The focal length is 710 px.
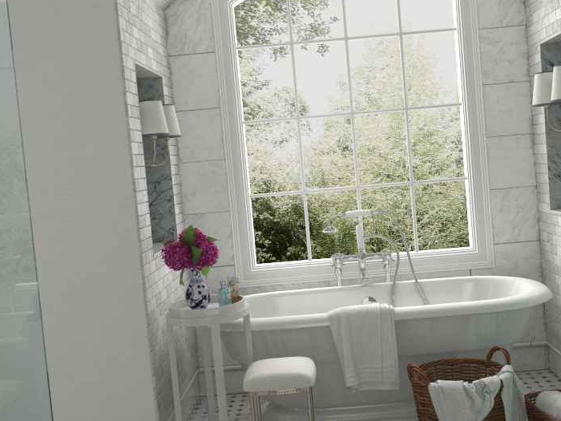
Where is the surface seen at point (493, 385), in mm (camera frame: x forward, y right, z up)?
(3347, 1012, -831)

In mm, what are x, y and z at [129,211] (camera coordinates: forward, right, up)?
(3848, -809, -4)

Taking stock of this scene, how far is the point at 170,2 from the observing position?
16.1ft

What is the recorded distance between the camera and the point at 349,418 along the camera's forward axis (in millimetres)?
4177

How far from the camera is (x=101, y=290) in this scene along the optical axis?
3886mm

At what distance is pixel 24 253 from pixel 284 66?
7789 mm

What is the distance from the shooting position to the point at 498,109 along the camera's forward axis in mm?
4873

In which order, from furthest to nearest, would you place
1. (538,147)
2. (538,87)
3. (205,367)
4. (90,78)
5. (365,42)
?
(365,42), (538,147), (538,87), (205,367), (90,78)

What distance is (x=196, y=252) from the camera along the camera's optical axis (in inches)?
148

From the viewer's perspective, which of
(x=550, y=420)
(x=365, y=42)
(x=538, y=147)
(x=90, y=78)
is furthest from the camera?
(x=365, y=42)

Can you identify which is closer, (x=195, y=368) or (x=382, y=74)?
(x=195, y=368)

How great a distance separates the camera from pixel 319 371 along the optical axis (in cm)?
409

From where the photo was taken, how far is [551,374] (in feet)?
16.0

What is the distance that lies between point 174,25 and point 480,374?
3061 mm

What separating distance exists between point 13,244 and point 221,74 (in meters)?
2.74

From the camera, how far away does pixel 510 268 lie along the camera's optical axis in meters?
4.95

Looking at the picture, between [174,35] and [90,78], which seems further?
[174,35]

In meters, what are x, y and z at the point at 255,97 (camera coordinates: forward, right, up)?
(10.04, -0.35, 1.60)

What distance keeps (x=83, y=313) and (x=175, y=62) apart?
6.38 ft

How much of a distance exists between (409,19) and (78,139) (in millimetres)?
7045

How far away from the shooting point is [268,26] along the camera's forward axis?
995 cm

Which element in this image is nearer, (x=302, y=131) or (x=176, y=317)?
(x=176, y=317)

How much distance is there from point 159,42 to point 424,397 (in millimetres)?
2787
